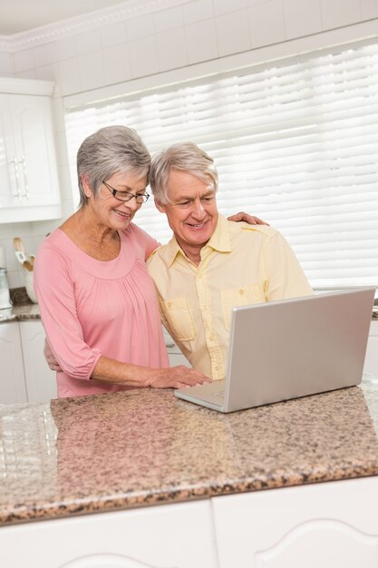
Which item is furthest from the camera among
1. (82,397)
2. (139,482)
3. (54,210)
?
(54,210)

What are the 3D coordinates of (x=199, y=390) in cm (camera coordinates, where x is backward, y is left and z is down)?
(-174, -3, 25)

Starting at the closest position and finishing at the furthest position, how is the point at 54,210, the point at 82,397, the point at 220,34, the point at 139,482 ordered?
1. the point at 139,482
2. the point at 82,397
3. the point at 220,34
4. the point at 54,210

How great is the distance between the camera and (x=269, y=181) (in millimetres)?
3871

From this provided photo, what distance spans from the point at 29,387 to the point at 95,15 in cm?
212

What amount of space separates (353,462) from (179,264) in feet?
3.37

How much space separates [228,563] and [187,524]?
0.10 metres

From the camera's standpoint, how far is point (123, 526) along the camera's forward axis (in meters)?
1.27

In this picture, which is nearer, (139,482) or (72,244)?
(139,482)

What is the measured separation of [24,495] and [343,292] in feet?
2.40

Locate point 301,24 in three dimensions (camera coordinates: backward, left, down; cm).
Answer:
(-359, -54, -125)

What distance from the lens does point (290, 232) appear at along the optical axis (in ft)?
12.6

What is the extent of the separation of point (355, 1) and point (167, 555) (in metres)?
2.91

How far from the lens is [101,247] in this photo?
7.02ft

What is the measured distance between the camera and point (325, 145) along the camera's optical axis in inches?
145

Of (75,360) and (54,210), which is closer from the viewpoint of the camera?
(75,360)

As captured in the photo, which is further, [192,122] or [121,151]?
[192,122]

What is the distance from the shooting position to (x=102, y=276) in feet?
6.83

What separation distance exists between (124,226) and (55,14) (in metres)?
2.55

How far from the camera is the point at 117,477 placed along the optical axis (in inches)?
50.9

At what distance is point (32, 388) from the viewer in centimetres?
412

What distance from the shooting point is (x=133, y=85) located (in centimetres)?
420

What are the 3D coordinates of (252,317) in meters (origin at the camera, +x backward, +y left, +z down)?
(-1.44, -0.12, 0.06)
